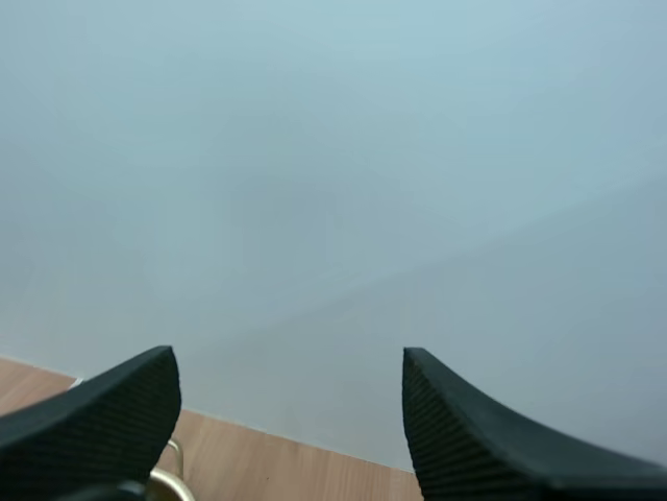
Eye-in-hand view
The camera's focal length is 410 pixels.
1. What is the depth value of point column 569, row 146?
28.9 centimeters
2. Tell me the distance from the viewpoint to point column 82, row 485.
7.4 centimeters
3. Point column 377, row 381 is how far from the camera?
45.9 centimeters
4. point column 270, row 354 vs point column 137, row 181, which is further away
point column 270, row 354
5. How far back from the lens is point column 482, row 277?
36.1 centimeters
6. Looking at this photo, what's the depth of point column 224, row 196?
37.8 centimeters
